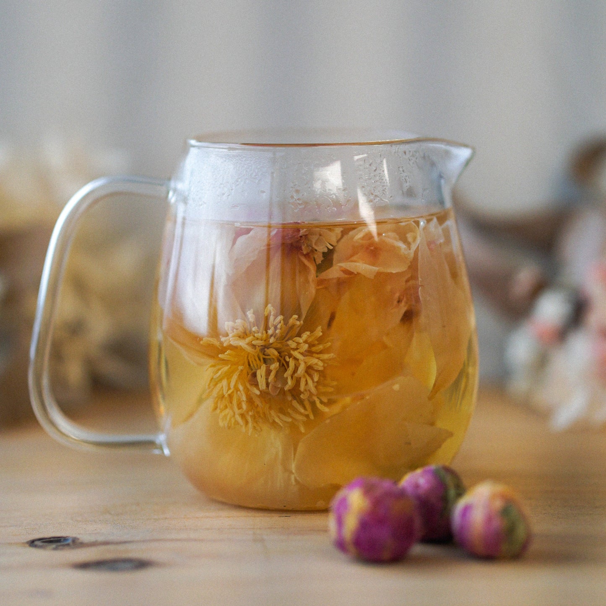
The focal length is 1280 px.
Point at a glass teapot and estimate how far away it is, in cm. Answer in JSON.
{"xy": [295, 315], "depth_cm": 35.5}
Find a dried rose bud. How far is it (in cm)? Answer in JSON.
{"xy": [373, 520], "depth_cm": 32.8}
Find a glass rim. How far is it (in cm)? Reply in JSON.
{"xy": [313, 133], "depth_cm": 45.1}
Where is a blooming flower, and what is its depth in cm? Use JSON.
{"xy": [266, 372], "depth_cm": 35.7}
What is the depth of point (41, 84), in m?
0.548
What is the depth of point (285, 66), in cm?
54.6
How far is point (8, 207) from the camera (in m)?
0.512
